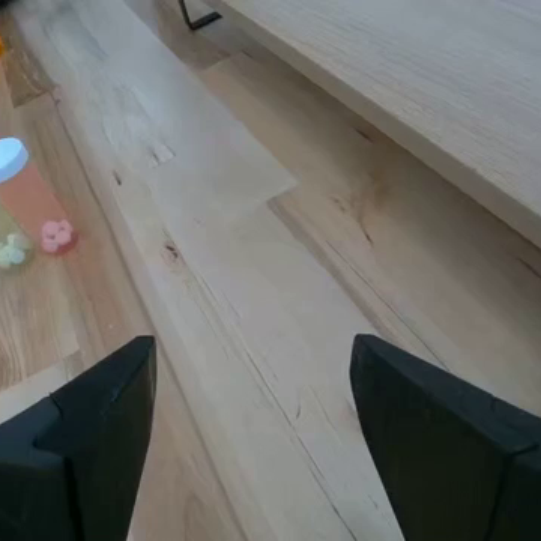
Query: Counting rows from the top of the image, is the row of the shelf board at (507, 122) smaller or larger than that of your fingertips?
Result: smaller
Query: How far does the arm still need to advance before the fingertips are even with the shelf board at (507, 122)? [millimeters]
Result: 85 mm
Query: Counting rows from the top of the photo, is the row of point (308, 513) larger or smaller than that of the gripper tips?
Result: larger
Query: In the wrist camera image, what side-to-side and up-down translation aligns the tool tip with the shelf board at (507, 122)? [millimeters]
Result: 95 mm right / 45 mm up
